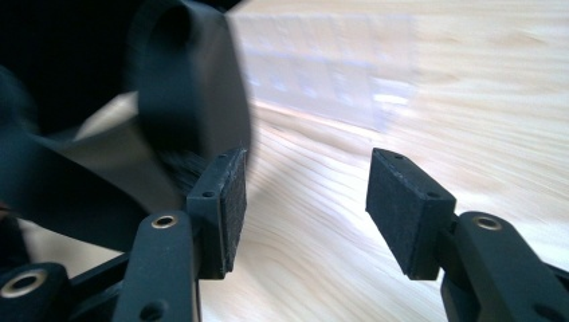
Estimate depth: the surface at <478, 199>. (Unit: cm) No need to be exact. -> ~18 centimetres
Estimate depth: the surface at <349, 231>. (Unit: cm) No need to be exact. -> ~20 centimetres
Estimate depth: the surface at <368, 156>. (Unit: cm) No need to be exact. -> ~23 centimetres
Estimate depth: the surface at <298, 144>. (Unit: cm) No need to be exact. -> ~27 centimetres
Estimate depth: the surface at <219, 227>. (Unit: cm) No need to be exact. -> ~7 centimetres
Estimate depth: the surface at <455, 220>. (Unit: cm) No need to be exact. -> ~7 centimetres
